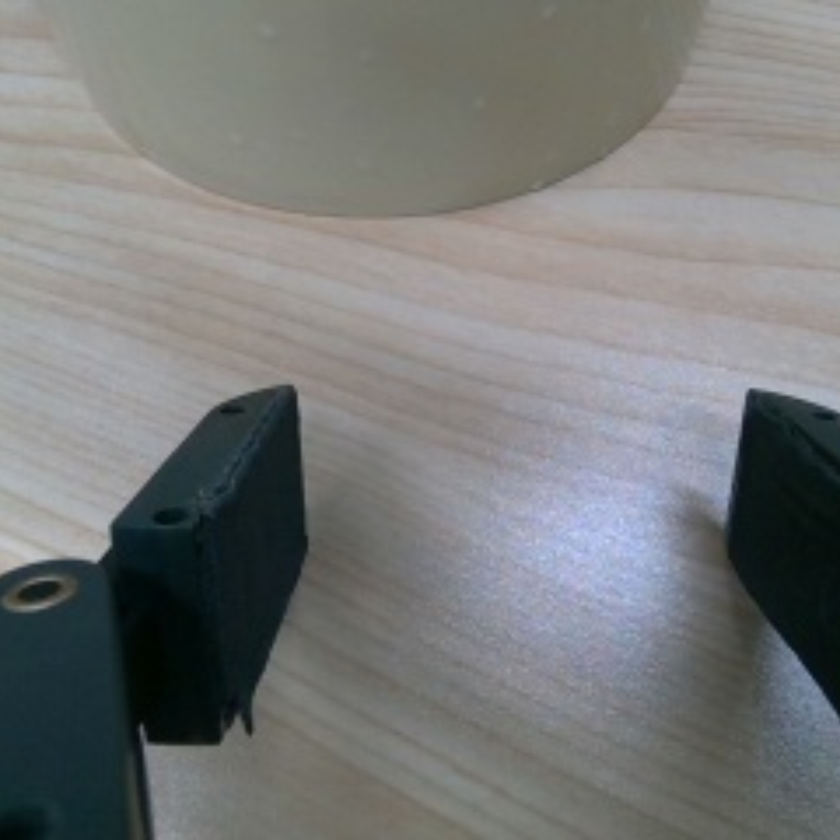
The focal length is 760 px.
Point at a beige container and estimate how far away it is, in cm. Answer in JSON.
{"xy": [327, 106], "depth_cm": 11.5}
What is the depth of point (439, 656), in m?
0.10
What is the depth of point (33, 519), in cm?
10.8
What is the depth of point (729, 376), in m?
0.12
